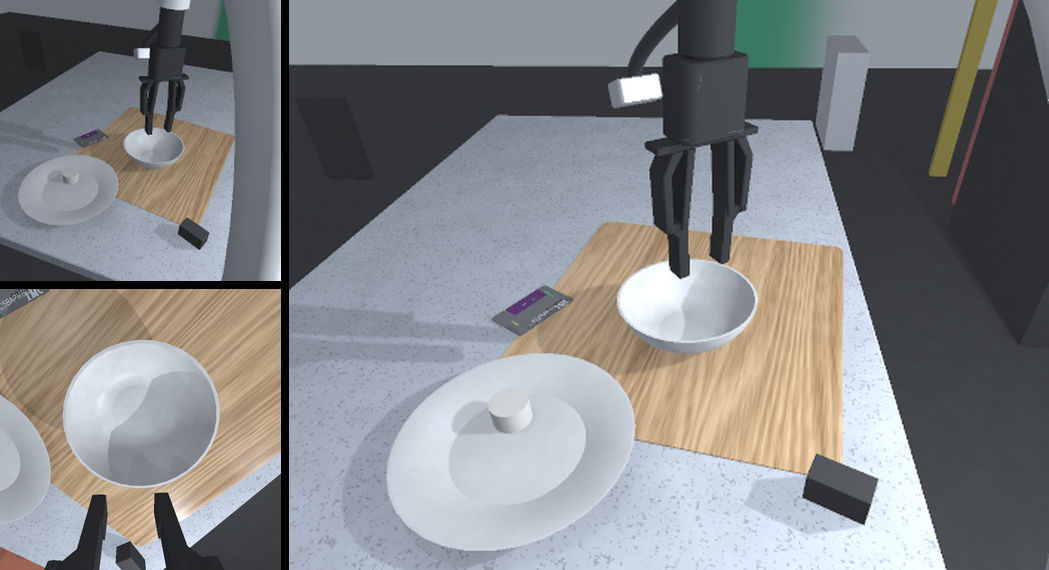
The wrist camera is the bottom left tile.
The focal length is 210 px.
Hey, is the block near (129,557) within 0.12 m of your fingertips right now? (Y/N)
N

